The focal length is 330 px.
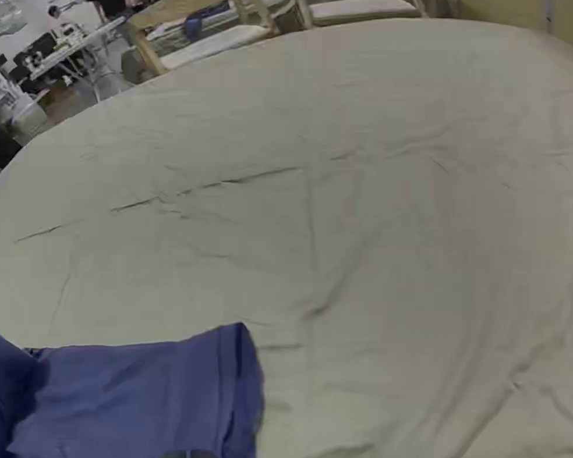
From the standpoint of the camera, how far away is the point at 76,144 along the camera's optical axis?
75.3 cm

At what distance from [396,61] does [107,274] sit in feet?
2.139

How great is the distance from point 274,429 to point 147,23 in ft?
4.209

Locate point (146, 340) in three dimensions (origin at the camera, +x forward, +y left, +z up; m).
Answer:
(0.276, 0.130, -0.103)

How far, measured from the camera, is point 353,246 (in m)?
0.310

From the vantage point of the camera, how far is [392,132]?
0.430m

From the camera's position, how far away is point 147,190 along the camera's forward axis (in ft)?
1.516

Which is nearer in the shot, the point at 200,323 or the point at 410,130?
the point at 200,323

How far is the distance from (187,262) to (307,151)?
215mm

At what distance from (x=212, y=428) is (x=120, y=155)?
0.555 m

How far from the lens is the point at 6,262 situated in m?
0.452

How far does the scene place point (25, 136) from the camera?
365.5 centimetres

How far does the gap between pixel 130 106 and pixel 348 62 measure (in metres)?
0.569

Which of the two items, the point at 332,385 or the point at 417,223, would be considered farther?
the point at 417,223

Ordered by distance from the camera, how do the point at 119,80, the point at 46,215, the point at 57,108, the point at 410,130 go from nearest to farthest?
the point at 410,130, the point at 46,215, the point at 119,80, the point at 57,108

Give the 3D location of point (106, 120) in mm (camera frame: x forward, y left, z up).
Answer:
(806, 469, 328)

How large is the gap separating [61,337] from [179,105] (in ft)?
1.836

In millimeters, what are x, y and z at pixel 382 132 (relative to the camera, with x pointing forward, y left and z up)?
(435, -132, 131)

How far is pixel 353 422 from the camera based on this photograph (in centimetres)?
20.0

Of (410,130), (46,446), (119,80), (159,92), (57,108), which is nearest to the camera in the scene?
(46,446)

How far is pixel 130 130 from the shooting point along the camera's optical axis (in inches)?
26.45

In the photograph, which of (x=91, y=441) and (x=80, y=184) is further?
(x=80, y=184)

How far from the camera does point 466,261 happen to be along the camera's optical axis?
276 millimetres
